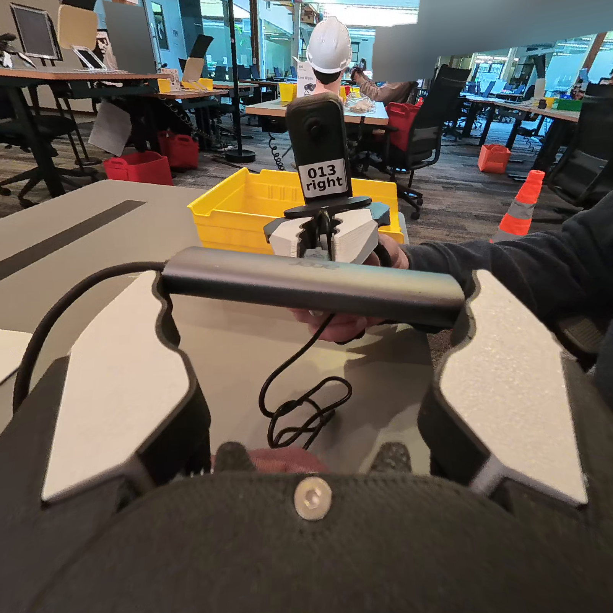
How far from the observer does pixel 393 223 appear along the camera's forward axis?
53.0cm

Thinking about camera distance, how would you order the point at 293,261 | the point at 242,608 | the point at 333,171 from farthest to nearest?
1. the point at 333,171
2. the point at 293,261
3. the point at 242,608

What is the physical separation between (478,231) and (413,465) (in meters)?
2.546

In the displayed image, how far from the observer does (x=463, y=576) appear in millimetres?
44

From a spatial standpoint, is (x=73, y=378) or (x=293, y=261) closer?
(x=73, y=378)

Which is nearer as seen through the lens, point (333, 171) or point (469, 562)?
point (469, 562)

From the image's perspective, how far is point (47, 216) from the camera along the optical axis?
594 millimetres

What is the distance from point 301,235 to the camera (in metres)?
0.182

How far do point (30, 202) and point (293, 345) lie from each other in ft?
9.559

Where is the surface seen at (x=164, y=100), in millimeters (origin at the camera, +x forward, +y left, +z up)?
(2630, 1257, 1851)

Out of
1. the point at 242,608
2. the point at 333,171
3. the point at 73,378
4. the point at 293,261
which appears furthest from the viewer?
the point at 333,171

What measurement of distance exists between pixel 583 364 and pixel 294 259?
0.326 metres

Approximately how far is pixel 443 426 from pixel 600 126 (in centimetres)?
265.4

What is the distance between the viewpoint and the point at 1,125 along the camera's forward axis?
2055 millimetres

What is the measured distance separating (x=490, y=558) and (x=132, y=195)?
828mm

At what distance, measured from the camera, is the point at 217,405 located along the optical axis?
29.3 cm

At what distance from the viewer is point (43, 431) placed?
2.60 inches

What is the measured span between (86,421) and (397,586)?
0.211 ft

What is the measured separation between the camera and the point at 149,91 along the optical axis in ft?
7.774

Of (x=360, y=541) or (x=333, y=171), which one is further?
(x=333, y=171)

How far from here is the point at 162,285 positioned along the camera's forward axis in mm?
114

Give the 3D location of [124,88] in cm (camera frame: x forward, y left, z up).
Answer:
(215.7, 131.9, 160.3)

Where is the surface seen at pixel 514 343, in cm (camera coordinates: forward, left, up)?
(8.2, -5.6, -0.9)
